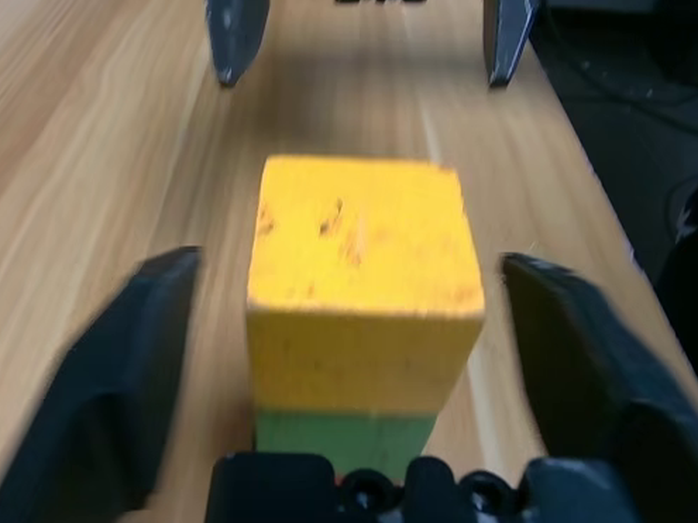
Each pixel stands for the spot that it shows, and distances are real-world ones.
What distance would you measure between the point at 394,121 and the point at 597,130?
4.688ft

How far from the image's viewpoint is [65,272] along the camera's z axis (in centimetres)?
23.6

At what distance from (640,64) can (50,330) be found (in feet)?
6.639

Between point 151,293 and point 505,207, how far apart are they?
0.225m

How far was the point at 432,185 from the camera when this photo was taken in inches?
4.46

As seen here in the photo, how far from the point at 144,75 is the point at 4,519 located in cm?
34.0

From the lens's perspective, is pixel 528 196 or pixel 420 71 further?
pixel 420 71

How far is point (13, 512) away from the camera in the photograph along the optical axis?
6.1 centimetres

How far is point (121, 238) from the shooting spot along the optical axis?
0.829ft

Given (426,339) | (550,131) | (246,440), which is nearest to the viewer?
(426,339)

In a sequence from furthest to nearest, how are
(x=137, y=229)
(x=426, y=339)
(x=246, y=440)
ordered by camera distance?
(x=137, y=229), (x=246, y=440), (x=426, y=339)

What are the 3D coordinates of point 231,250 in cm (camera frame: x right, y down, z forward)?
(-5.4, -0.5, 25.4)

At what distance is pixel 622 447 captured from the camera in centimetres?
8.1

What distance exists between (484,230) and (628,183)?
1.321 m

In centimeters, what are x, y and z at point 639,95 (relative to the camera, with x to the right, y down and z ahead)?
(86.0, -49.5, 168.8)

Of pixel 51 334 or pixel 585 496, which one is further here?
pixel 51 334

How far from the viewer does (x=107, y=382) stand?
0.079 meters

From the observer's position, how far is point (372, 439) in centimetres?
12.8

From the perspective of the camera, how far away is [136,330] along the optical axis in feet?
0.292

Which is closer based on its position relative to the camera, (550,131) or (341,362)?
(341,362)

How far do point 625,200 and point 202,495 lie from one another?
4.643 feet

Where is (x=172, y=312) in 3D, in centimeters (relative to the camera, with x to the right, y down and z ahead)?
(-3.4, 1.0, 10.5)

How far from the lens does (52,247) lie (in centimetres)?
24.6
